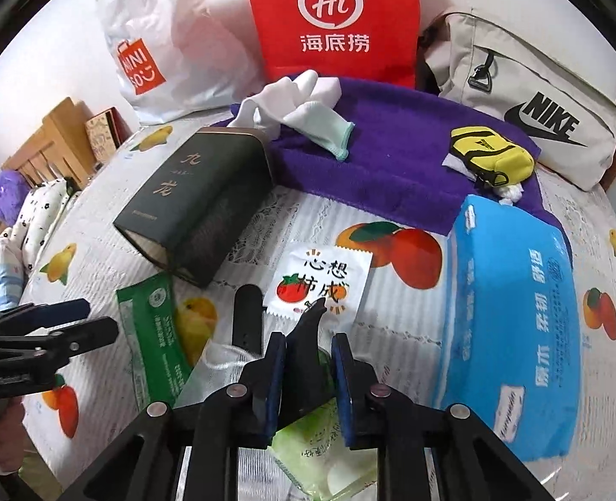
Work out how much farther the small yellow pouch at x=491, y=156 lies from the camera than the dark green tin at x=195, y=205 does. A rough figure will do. 4 centimeters
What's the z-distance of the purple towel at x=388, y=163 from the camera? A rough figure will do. 24 centimeters
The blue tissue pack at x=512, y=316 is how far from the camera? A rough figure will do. 10 centimeters
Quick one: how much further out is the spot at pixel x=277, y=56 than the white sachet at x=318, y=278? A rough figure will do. 14 centimeters
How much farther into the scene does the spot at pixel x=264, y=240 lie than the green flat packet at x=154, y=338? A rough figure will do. 5 centimeters
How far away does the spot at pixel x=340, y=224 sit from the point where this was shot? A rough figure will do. 21 centimeters
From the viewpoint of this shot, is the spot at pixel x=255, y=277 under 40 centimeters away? yes
